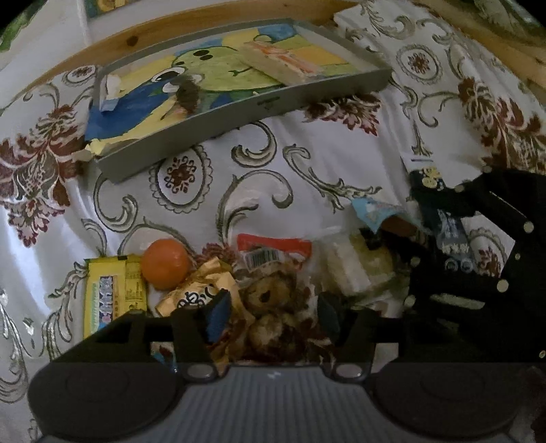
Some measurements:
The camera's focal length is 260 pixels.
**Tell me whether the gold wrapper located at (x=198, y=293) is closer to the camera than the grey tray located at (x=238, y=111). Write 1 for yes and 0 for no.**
1

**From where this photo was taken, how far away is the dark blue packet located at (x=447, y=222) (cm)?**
18.0 centimetres.

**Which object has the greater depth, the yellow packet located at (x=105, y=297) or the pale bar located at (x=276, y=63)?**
The pale bar is the farther one.

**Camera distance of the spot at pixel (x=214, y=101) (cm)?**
Depth: 24.3 centimetres.

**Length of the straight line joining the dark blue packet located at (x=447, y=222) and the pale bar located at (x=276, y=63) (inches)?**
Just about 9.6 inches.

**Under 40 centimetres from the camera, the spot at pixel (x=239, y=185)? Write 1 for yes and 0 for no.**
1

